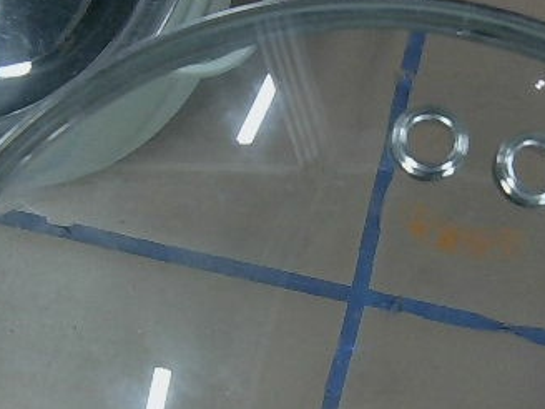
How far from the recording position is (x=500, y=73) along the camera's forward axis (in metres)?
0.449

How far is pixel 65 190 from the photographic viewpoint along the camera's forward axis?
1.513 feet

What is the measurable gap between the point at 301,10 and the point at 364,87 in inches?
9.85

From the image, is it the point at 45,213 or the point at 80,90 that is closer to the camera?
the point at 80,90

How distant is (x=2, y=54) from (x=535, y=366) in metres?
0.347

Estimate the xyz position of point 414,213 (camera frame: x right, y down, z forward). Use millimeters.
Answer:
(84, 5, 455)

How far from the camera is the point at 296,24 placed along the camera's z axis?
212 millimetres

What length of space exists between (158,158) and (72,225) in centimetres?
6.4

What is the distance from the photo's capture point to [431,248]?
0.455m

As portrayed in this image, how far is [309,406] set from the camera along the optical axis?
456 mm

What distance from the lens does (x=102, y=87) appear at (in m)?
0.207

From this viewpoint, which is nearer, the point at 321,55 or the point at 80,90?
the point at 80,90

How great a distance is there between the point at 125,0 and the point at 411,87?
0.165m

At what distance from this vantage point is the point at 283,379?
457 millimetres

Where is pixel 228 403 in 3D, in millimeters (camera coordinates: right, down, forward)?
(-27, 119, 457)

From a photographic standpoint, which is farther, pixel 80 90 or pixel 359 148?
pixel 359 148

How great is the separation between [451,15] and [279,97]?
9.96 inches

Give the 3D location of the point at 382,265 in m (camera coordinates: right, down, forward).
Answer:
(0.066, 0.036, 0.455)

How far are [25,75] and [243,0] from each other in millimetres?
128

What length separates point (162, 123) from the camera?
1.465 ft

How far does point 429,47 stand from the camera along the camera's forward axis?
0.455 metres
